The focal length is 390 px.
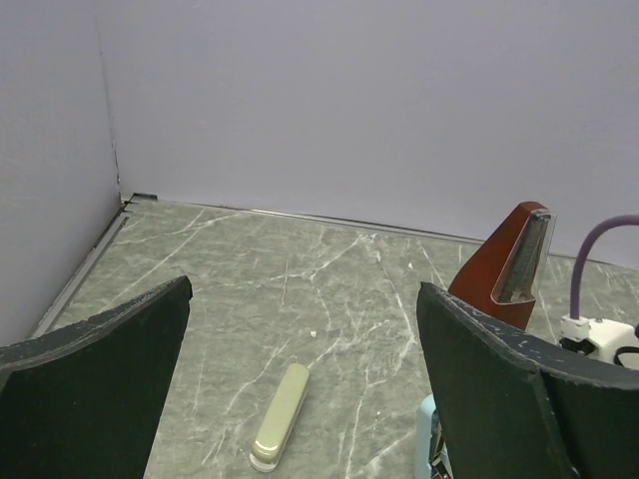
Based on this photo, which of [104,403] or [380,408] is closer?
[104,403]

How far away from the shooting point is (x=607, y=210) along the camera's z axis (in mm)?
786

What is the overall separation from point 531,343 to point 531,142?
73.0 centimetres

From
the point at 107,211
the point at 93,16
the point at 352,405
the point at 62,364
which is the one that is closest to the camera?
the point at 62,364

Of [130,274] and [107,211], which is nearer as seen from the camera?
[130,274]

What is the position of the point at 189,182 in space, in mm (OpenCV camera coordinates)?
(-245, -114, 740)

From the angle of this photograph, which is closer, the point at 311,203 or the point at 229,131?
the point at 229,131

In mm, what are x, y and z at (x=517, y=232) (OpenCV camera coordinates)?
(271, -14, 528)

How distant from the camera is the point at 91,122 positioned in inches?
23.61

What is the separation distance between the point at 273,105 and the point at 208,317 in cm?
36.5

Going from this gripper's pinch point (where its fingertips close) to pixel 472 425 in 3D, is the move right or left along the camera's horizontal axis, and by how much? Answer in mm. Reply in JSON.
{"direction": "right", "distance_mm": 44}

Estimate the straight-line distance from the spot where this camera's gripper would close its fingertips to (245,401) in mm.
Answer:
347

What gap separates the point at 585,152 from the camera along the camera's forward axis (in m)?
0.711

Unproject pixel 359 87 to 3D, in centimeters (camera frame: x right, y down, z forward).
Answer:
(6.9, -25.6, 64.4)

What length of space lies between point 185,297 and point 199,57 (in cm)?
57.9

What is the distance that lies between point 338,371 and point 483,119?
19.45 inches

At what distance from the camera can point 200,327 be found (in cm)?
51.6

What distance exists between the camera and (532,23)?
0.588 m

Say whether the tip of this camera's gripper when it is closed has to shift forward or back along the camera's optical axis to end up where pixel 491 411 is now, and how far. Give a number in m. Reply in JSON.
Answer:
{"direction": "back", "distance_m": 0.065}

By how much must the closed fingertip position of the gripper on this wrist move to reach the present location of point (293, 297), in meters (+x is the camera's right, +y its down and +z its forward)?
(-0.032, 0.067, 0.441)

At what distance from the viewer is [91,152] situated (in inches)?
24.02

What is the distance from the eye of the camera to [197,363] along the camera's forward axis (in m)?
0.473

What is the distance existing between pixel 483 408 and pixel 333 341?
1.507ft

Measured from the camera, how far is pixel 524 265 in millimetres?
544

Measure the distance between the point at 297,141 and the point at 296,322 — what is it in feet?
1.077

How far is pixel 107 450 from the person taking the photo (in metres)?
0.092

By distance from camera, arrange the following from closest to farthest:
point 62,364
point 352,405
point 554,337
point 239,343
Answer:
point 62,364 < point 352,405 < point 239,343 < point 554,337
